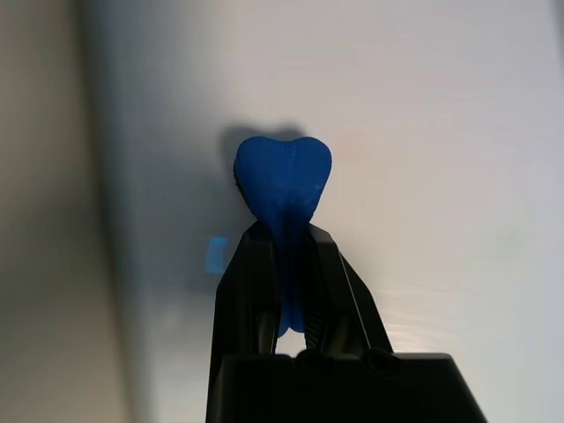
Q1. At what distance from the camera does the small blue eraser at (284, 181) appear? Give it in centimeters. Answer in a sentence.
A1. The z-distance from the camera to the small blue eraser at (284, 181) is 13.1 cm.

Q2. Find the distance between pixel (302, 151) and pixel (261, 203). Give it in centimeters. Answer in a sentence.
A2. Pixel (302, 151) and pixel (261, 203) are 2.6 cm apart.

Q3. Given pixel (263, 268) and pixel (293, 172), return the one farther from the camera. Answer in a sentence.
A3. Of pixel (263, 268) and pixel (293, 172), the more distant from the viewpoint is pixel (293, 172).

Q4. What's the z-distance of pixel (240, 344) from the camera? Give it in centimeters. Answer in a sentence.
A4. The camera sees pixel (240, 344) at a depth of 7.8 cm.

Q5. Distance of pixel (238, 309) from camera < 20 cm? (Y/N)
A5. Y.

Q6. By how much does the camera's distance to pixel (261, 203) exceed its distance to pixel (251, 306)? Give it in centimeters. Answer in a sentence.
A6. The difference in camera distance, pixel (261, 203) minus pixel (251, 306), is 4.5 cm.

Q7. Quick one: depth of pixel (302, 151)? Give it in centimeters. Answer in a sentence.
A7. Along the camera's viewing axis, pixel (302, 151) is 13.4 cm out.

